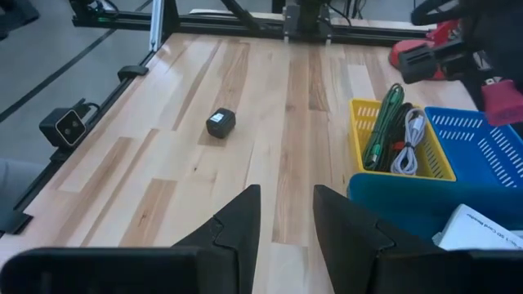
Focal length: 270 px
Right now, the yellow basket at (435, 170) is 12.5 inches from the gripper tips.
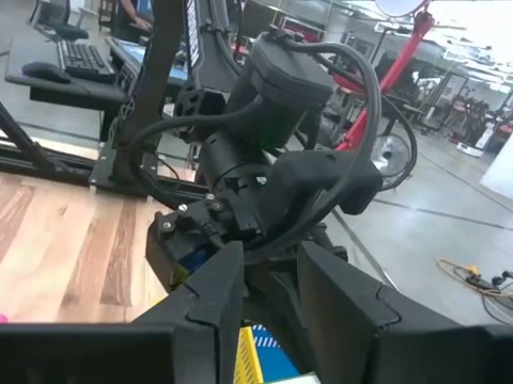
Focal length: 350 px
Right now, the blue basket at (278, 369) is 15.0 inches from the gripper tips.
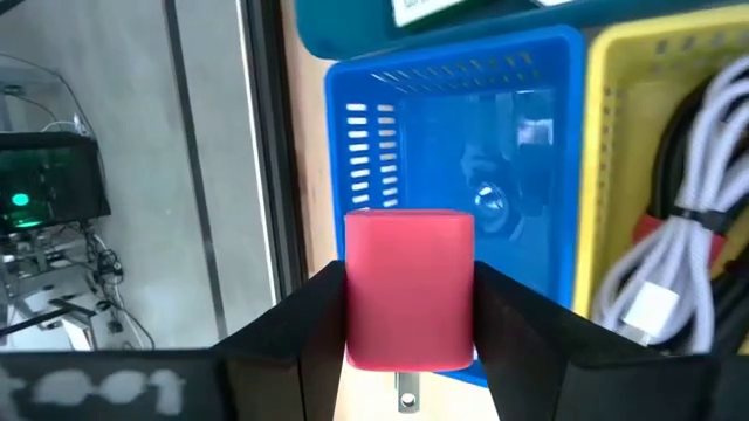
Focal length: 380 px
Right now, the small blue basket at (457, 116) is 5.1 inches from the gripper tips.
